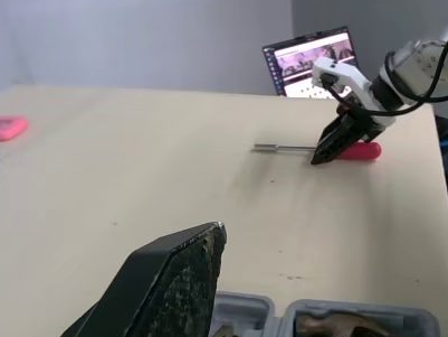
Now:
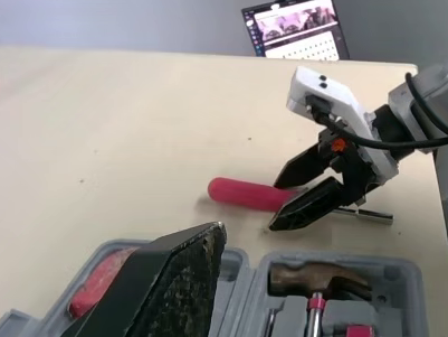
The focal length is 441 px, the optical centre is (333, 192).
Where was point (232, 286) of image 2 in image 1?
[260, 334]
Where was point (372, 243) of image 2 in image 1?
[391, 290]
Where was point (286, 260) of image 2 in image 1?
[311, 309]
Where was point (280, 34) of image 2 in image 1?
[299, 69]
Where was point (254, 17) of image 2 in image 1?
[274, 54]
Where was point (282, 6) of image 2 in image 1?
[301, 42]
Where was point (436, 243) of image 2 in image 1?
out of view
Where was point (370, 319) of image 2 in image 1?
out of view
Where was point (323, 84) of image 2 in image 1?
moved
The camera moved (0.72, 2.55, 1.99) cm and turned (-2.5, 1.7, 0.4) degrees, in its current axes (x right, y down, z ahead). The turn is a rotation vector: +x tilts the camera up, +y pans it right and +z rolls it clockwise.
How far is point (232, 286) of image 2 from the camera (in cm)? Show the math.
In image 1: (260, 334)
Lens distortion: small
Corrected for the turn = (260, 334) rotated by (2.5, -1.7, -0.4) degrees = (248, 314)
Shift in y = 314 - 286 = 28 px
Pixels from centre = 314 - 192 = 122 px
Depth = (focal length * move down - pixels from centre * move ahead) / shift = (441 * 2.55 - 122 * 1.99) / 28 = (1124.55 - 242.78) / 28 = 881.77 / 28 = 31.5 cm
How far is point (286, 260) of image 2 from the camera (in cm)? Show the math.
In image 1: (311, 309)
Lens distortion: small
Corrected for the turn = (311, 309) rotated by (2.5, -1.7, -0.4) degrees = (299, 289)
Shift in y = 289 - 260 = 29 px
Pixels from centre = 289 - 192 = 97 px
Depth = (focal length * move down - pixels from centre * move ahead) / shift = (441 * 2.55 - 97 * 1.99) / 29 = (1124.55 - 193.03) / 29 = 931.52 / 29 = 32.1 cm
